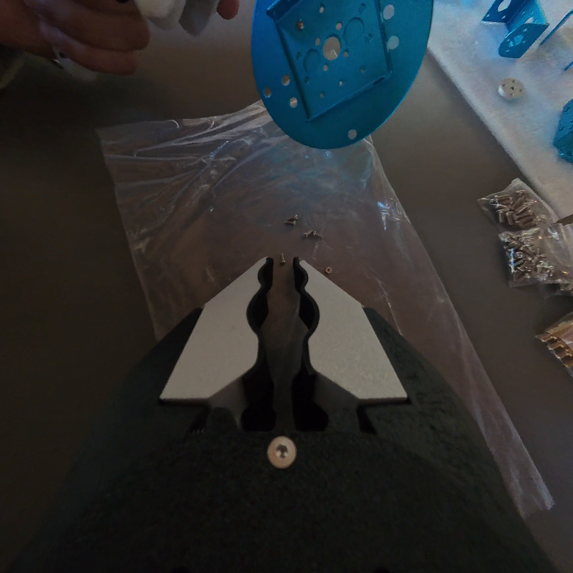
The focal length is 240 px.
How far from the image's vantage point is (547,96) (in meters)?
0.201

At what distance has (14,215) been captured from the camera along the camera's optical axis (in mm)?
149

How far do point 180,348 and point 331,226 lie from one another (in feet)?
0.406

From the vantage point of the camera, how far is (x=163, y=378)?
0.068 metres

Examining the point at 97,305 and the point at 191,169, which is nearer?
the point at 97,305

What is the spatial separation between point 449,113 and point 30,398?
0.340 m

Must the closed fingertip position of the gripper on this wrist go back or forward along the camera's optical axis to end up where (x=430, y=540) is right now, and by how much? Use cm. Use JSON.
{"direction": "back", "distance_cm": 11.3}

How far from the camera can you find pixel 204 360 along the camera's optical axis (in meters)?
0.074

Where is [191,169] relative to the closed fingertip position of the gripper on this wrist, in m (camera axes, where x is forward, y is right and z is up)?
(0.014, -0.065, 0.066)

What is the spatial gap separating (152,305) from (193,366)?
89 millimetres

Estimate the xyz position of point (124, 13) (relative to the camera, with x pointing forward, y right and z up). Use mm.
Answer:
(130, -88, 147)

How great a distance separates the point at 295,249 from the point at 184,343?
3.86 inches

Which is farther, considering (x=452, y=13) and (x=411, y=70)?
(x=452, y=13)

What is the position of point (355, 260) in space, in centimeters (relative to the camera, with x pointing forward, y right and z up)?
(15.9, 4.5, 1.7)

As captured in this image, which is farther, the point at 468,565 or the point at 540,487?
the point at 540,487

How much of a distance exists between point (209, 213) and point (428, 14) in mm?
138

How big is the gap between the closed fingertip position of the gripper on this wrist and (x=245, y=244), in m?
0.029

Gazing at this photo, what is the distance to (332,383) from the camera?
2.64 inches

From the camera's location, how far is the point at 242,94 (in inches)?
7.26

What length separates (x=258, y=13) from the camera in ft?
0.357

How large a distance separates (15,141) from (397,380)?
26.4cm

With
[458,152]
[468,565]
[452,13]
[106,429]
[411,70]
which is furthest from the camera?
[452,13]

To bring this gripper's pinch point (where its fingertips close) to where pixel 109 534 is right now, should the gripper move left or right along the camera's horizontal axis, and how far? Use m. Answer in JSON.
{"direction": "left", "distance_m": 0.028}

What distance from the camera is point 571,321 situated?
150 mm

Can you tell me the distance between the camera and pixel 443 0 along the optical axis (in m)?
0.220

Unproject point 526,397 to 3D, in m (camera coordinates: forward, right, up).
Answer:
(0.145, 0.145, -0.067)

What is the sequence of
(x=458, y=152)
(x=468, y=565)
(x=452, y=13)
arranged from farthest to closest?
(x=452, y=13) → (x=458, y=152) → (x=468, y=565)
